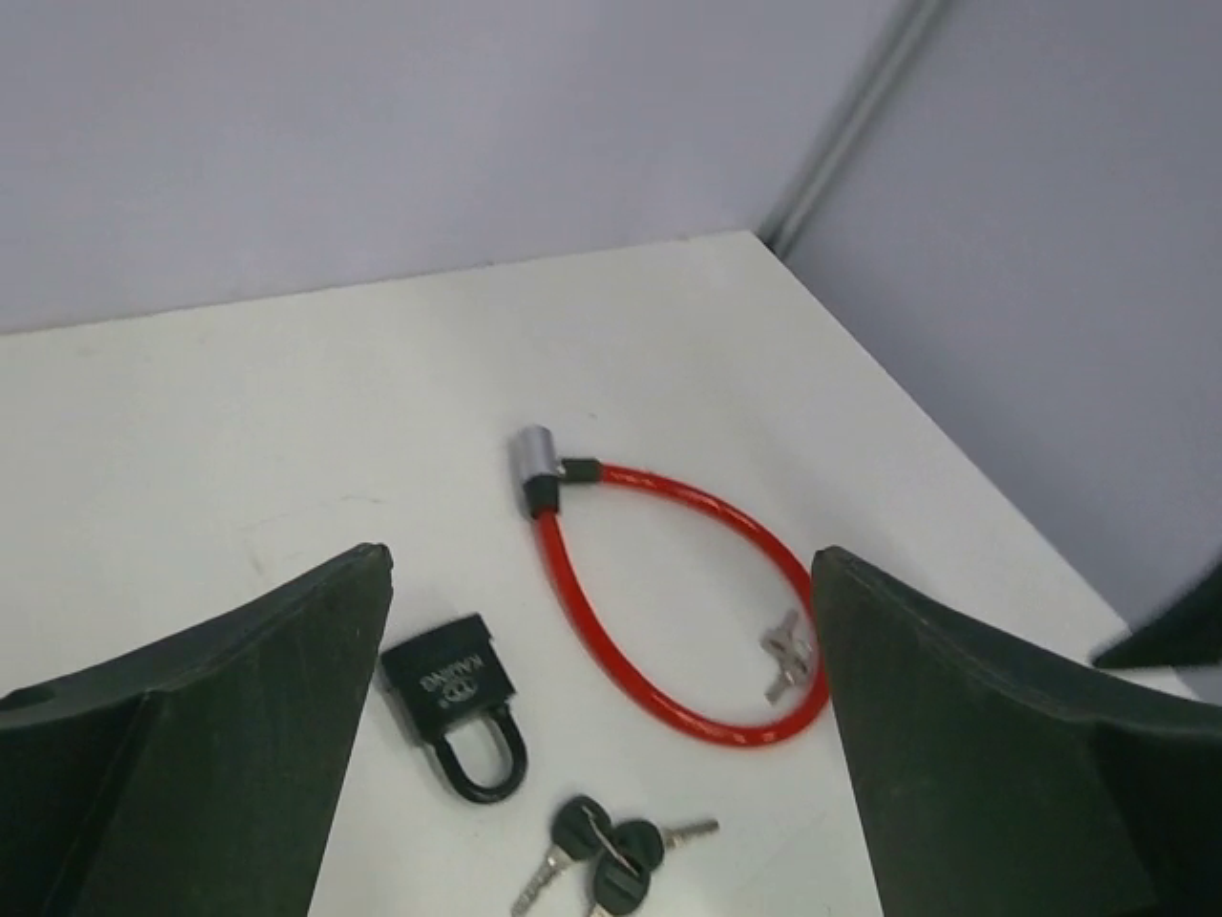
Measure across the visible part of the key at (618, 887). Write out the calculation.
True size ≈ 2.8 cm
Edge pixels: (592, 884), (649, 891)
Apparent size = √((649 − 592)² + (891 − 884)²) = 57 px
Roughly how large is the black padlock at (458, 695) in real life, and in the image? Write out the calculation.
True size ≈ 8.7 cm
Edge pixels: (428, 634), (509, 796)
Apparent size = √((509 − 428)² + (796 − 634)²) = 181 px
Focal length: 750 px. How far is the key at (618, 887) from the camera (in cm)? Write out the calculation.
Distance from the camera = focal length × true size / apparent size = 750 × 2.8 / 57 = 36.8 cm
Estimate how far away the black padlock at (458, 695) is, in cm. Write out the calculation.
Distance from the camera = focal length × true size / apparent size = 750 × 8.7 / 181 = 36.0 cm
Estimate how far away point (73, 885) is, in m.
0.067
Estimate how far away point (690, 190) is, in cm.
68.1
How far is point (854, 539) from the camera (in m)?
0.558
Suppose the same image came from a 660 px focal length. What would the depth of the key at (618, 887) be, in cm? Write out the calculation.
Distance from the camera = focal length × true size / apparent size = 660 × 2.8 / 57 = 32.4 cm
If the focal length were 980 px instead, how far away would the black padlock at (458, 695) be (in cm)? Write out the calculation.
Distance from the camera = focal length × true size / apparent size = 980 × 8.7 / 181 = 47.1 cm
